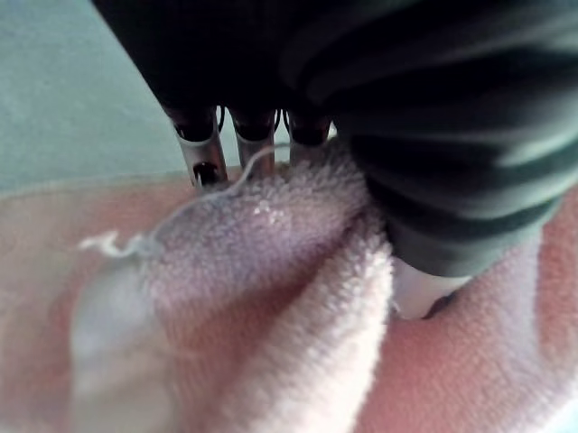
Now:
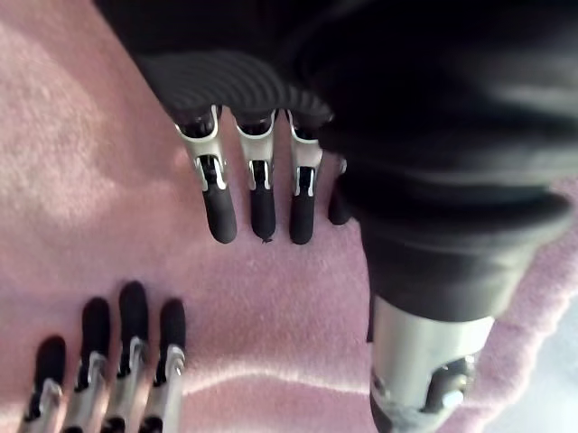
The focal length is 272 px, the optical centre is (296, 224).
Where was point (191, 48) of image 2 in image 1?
on the gripper
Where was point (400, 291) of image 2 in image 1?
on the gripper
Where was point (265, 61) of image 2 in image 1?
on the gripper
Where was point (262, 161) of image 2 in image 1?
moved
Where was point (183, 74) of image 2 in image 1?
on the gripper
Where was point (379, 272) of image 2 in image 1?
on the gripper
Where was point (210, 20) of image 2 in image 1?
on the gripper
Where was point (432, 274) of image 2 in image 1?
on the gripper
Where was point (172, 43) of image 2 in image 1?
on the gripper
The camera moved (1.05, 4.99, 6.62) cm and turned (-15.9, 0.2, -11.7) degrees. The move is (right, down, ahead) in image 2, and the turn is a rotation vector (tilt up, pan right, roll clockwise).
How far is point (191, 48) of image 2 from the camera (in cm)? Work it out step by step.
Same point in image 1: it moves with the camera, so can't triangulate
Depth ≈ 6.2 cm
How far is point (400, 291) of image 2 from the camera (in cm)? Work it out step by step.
Same point in image 1: it moves with the camera, so can't triangulate
Depth ≈ 6.8 cm
